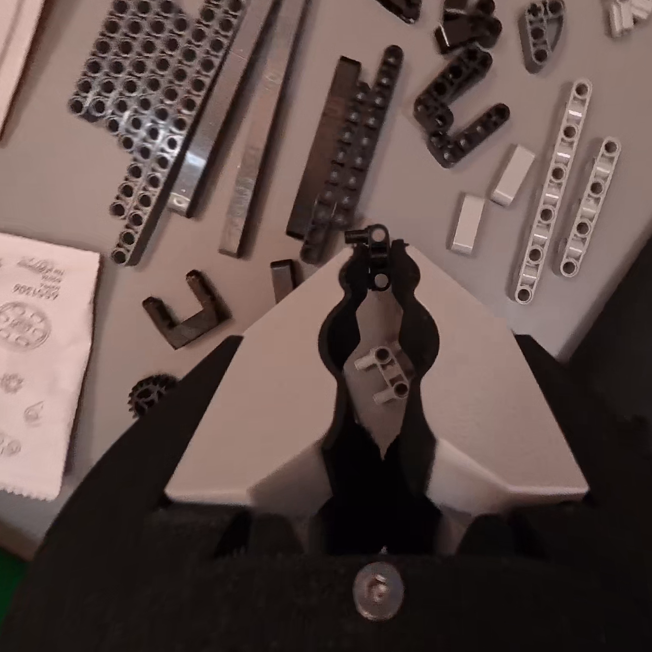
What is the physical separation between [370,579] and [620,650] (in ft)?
0.09

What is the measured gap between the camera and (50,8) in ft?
0.57

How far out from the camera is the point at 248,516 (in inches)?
2.61

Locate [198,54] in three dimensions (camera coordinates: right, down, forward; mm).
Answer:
(-46, -102, 158)

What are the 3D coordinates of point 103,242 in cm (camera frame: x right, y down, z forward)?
(-8.7, -3.5, 18.3)

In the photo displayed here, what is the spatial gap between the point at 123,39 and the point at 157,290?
0.310 feet

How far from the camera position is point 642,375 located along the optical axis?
139 millimetres

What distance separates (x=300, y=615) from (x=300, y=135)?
15.8 centimetres

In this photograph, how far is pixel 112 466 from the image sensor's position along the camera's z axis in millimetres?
75

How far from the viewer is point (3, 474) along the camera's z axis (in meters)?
0.19

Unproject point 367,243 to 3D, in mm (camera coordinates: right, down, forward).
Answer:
(15, -28, 138)

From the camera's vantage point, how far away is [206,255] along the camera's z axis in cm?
17.8

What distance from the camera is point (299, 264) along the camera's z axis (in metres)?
0.17

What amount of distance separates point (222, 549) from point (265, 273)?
0.12 metres

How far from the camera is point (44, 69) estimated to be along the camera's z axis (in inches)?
6.93

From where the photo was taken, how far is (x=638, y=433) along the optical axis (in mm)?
142
